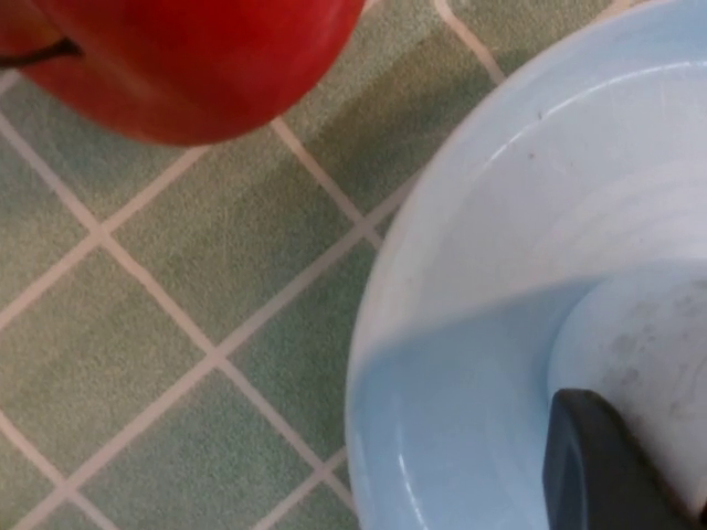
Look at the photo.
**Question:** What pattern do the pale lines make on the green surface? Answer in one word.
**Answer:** Checked

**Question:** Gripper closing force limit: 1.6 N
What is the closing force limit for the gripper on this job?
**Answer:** The gripper's closing force limit is 1.6 N.

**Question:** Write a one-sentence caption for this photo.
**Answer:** A red apple sits beside a white dish on a green checked surface, with part of a gripper in view.

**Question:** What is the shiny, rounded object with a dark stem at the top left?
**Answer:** A red apple

**Question:** Which would the camera see as farther away: the point at (223, 76) or the point at (19, 276)? Answer in a sentence.
**Answer:** The point at (19, 276) is more distant.

**Question:** camera to the red apple at (177, 62) distance pls
Tell me briefly.
**Answer:** About 10.7 centimetres.

